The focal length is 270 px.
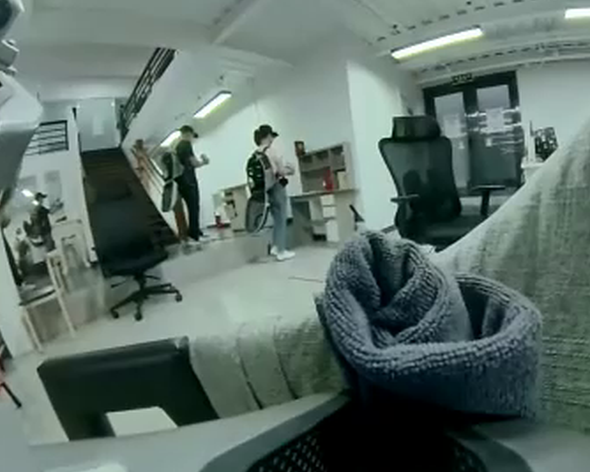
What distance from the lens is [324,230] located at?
3.504m

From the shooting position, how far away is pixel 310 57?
10.927 feet

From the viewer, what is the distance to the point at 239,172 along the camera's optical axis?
4776 mm

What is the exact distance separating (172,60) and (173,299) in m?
3.369

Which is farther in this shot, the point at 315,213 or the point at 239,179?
the point at 239,179

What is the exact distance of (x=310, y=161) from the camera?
3632 millimetres

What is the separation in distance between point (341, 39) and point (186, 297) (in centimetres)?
334.2

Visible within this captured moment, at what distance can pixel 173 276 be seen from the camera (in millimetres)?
2827

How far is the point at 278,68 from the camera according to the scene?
3.783 metres

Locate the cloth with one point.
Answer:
(423, 322)

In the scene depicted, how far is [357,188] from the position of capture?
320.0cm

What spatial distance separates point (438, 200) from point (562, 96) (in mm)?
3745

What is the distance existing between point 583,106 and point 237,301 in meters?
5.242

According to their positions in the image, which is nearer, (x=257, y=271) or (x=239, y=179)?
(x=257, y=271)

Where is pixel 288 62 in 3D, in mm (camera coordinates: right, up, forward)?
(-193, 2395, 3515)

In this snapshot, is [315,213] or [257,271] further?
[315,213]

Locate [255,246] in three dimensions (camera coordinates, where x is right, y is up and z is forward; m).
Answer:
(-0.483, -0.126, 3.351)

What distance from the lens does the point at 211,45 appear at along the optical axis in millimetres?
2841
